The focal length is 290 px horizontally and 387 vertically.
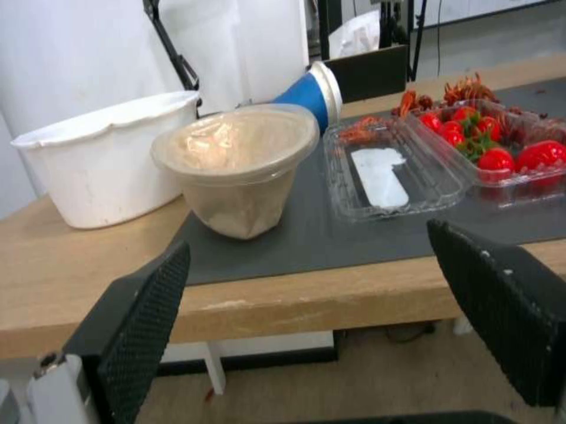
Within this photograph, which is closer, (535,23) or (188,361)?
(188,361)

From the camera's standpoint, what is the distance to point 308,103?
0.455 meters

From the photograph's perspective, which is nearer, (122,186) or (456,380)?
(122,186)

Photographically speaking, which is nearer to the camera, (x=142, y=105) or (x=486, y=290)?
(x=486, y=290)

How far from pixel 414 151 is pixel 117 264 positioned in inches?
12.84

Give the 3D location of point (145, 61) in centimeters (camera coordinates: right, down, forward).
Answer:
(-37.4, -31.4, 78.4)

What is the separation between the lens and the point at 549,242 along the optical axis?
189 millimetres

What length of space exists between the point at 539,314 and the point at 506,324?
1.1 centimetres

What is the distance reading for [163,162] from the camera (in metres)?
0.235

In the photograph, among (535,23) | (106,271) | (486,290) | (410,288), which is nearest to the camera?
(486,290)

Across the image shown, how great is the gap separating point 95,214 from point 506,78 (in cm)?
72.4

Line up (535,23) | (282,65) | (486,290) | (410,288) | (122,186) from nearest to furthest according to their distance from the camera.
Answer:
(486,290) → (410,288) → (122,186) → (282,65) → (535,23)

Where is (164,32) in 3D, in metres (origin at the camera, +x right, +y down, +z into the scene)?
(-0.282, -0.324, 0.682)

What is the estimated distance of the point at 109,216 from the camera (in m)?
0.355

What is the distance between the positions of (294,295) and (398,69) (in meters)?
0.596

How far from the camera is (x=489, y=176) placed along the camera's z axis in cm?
22.5

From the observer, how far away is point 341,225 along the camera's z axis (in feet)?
0.854

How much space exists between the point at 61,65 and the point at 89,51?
0.316 ft

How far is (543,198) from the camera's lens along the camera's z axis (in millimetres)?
219

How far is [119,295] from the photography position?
84 mm

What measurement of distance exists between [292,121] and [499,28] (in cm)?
303.8

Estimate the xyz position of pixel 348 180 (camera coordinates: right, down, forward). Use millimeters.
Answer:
(68, -26, 297)

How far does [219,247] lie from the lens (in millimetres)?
273
